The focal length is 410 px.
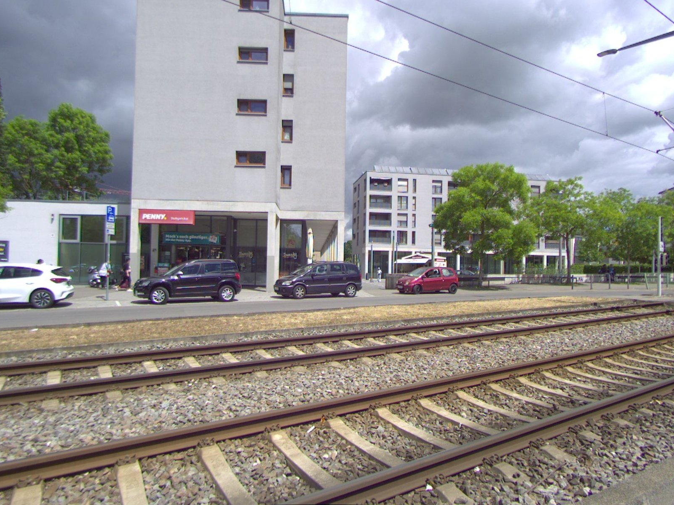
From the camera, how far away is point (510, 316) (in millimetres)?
12500

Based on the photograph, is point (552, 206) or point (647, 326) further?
point (552, 206)

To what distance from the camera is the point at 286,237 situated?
89.3ft

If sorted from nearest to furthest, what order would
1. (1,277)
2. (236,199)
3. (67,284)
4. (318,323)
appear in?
(318,323), (1,277), (67,284), (236,199)

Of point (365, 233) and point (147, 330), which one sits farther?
point (365, 233)

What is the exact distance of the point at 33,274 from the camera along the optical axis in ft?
44.5

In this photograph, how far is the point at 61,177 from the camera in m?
47.6

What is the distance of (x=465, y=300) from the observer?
15987mm

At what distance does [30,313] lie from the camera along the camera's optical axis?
11.5m

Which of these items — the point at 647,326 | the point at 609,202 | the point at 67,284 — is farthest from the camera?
the point at 609,202

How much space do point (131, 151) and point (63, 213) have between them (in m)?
6.81

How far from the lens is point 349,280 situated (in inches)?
800

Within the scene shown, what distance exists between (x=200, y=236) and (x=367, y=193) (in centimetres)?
4590

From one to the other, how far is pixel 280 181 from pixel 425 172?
4846 centimetres

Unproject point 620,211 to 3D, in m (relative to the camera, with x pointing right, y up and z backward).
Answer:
(21.13, 2.92, -31.72)

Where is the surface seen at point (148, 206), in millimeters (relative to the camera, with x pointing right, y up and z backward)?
(-10227, 2382, -22151)

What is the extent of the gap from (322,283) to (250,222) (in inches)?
396

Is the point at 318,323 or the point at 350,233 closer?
the point at 318,323

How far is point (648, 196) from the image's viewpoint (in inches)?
1621

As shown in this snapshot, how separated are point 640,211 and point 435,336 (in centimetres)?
3608

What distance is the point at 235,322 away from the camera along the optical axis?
970cm

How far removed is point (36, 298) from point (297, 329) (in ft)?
33.3

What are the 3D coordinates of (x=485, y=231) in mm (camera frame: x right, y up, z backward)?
(9678, 1334, -27383)
